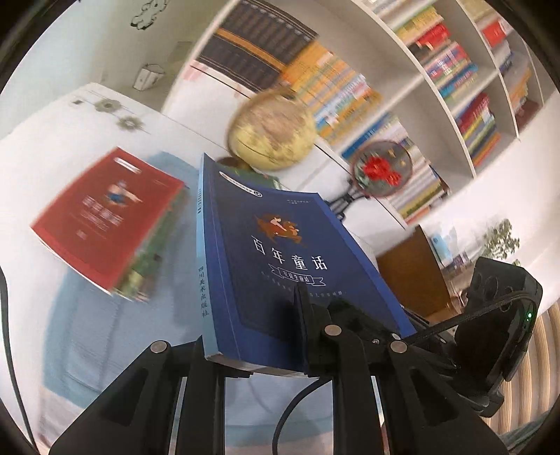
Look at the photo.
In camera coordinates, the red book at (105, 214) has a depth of 21.8 cm.
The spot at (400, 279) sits 75.6 cm from the camera.
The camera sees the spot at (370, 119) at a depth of 49.7 cm.
